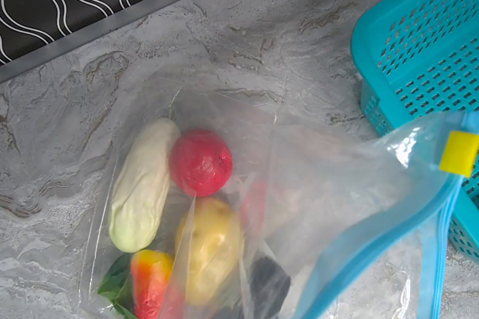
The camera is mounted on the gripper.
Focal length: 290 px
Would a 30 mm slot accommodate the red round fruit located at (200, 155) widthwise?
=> no
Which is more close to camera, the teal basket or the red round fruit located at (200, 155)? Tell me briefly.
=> The red round fruit, I think.
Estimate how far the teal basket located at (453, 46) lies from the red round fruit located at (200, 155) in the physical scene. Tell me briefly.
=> Somewhere around 310 mm.
